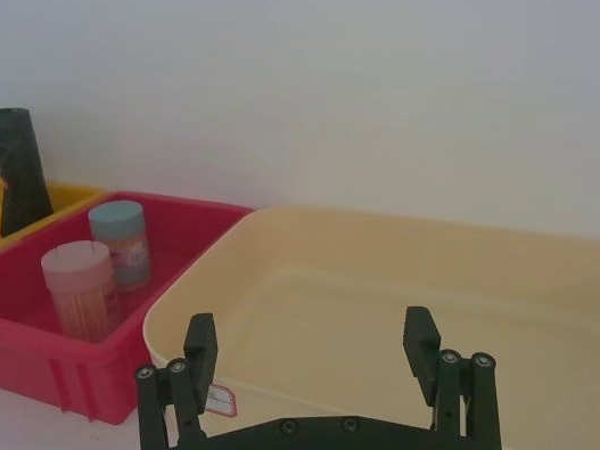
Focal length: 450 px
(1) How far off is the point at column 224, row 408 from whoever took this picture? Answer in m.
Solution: 0.225 metres from the camera.
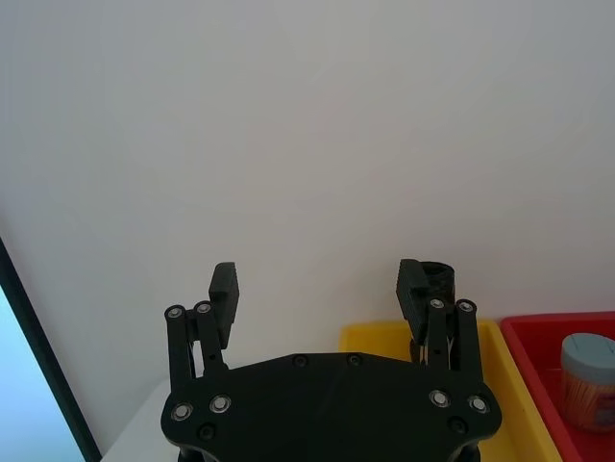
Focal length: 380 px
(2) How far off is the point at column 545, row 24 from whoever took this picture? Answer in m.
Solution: 0.330 metres from the camera.
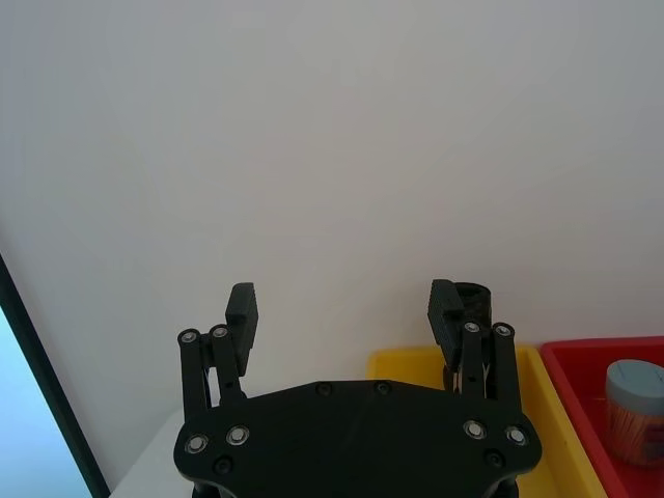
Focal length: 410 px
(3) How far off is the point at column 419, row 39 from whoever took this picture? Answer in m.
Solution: 0.346 metres from the camera.
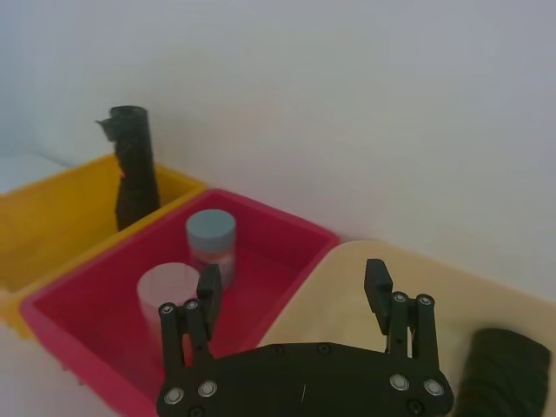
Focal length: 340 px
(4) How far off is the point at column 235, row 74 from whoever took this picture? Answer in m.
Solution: 0.354 metres from the camera.
